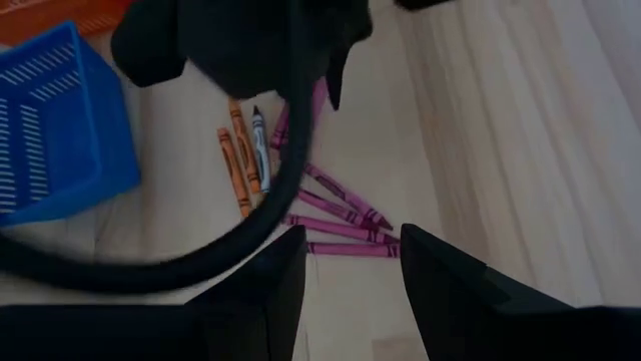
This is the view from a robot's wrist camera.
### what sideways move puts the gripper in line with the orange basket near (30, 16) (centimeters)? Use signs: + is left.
29.1

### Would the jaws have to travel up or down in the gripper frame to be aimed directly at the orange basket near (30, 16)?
up

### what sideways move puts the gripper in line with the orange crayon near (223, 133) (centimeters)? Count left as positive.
9.7

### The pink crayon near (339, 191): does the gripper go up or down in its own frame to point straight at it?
down

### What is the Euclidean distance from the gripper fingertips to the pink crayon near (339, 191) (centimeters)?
14.3

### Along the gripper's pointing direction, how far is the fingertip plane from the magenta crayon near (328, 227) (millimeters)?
123

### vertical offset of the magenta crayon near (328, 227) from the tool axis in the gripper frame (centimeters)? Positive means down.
6.3

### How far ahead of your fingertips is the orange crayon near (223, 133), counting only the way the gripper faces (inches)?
7.1

